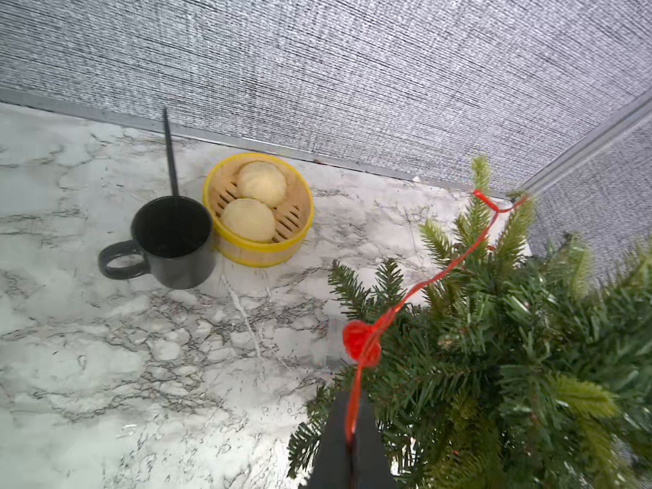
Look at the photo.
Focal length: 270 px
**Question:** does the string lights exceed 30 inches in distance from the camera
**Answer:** No string lights visible

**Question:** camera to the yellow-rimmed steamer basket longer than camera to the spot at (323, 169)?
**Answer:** Nope

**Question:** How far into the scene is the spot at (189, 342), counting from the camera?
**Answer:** About 14 inches

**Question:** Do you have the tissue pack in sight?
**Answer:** Nope

